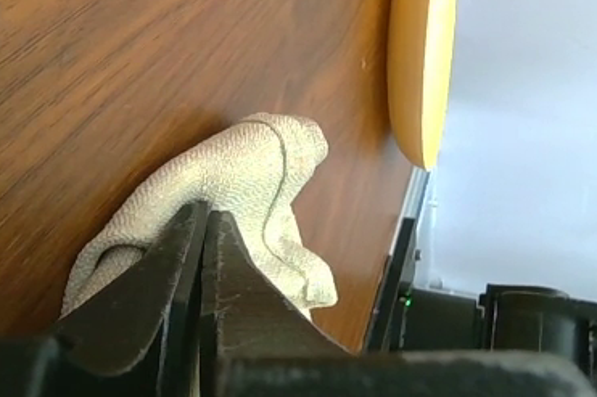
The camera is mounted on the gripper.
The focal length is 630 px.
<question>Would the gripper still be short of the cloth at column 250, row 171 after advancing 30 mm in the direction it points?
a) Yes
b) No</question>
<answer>b)</answer>
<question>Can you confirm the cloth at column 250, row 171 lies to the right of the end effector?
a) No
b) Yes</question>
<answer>b)</answer>
